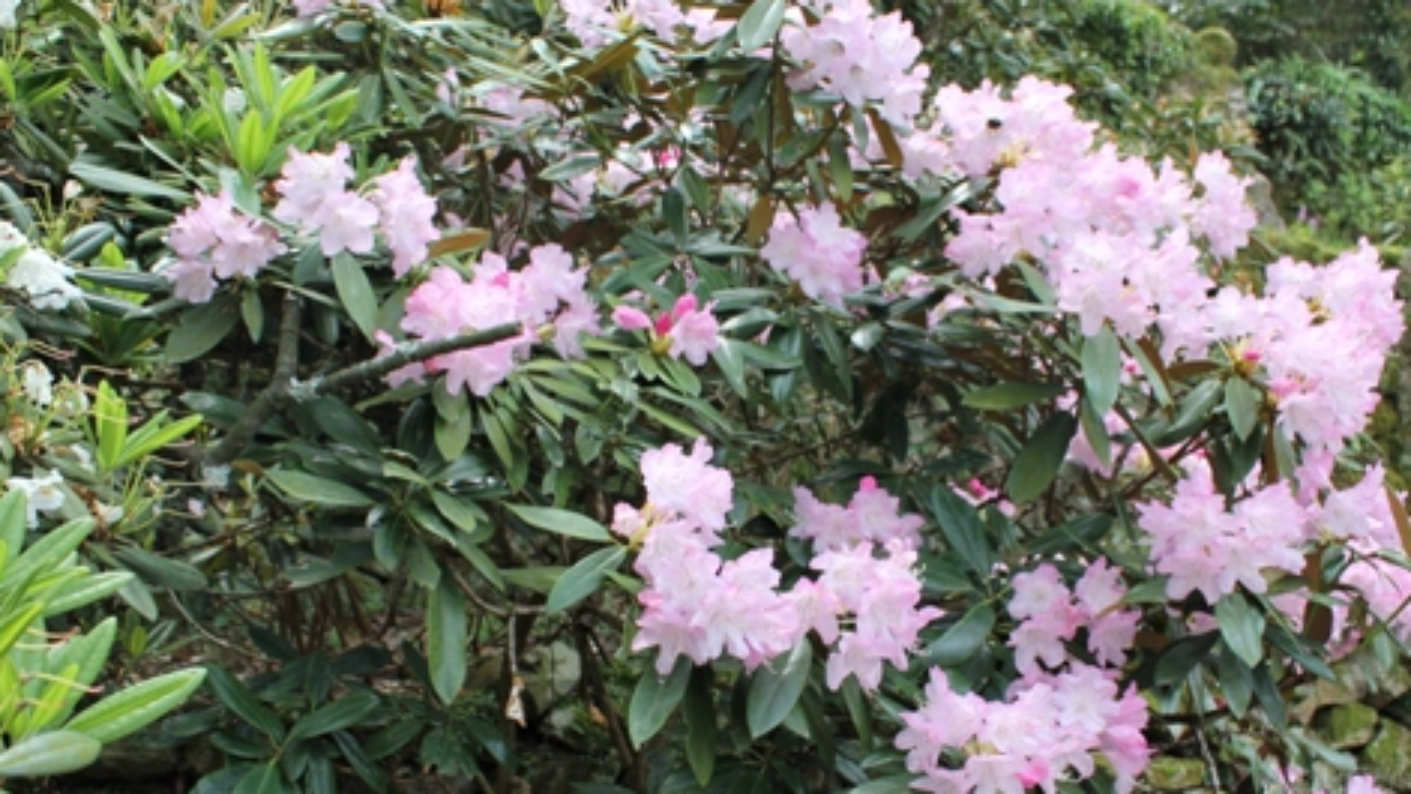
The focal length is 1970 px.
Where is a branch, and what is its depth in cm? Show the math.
Position in the image: (337, 379)
Edges: (205, 459), (519, 325)
Span in the image = sqrt((519 - 205)^2 + (459 - 325)^2) = 341 px
True span ≈ 29.8 cm
Depth = focal length * true span / span in the image = 1970 * 29.8 / 341 = 172.2 cm
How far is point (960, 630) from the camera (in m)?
1.77
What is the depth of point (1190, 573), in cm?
173.9
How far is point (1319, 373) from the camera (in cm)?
173.1
